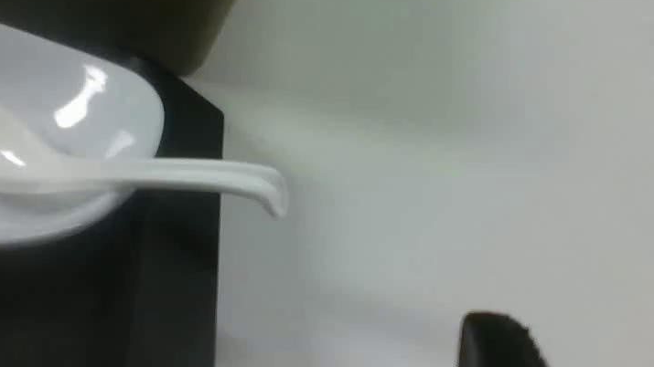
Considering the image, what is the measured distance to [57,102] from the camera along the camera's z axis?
345 mm

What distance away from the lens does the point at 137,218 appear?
0.315 meters

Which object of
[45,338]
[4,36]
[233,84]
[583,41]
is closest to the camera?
[45,338]

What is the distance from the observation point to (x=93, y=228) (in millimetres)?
317

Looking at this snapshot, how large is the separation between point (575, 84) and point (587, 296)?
20.0 cm

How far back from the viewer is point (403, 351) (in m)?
0.317

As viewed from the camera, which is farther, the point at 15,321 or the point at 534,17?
the point at 534,17

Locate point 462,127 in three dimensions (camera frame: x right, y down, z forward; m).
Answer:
(0.074, -0.031, 0.455)

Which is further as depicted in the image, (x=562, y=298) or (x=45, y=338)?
(x=562, y=298)

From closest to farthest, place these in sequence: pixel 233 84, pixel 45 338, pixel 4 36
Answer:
1. pixel 45 338
2. pixel 4 36
3. pixel 233 84

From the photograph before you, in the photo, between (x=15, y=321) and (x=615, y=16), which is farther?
(x=615, y=16)

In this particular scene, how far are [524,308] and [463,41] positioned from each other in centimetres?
23.4

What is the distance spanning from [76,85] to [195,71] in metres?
0.094

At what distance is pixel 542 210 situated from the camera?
41.2 cm

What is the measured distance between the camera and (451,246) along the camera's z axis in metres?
0.373

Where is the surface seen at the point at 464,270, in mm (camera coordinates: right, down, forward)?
(59, 38, 362)

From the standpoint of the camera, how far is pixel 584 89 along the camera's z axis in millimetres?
526

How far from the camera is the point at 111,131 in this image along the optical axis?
0.336 metres

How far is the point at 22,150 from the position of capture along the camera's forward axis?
0.326 m

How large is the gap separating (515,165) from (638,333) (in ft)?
0.368

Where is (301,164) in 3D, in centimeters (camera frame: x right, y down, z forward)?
(-1.2, -0.9, 39.1)

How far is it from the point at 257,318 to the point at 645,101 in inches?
13.21

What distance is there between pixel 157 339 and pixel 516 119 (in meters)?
0.281
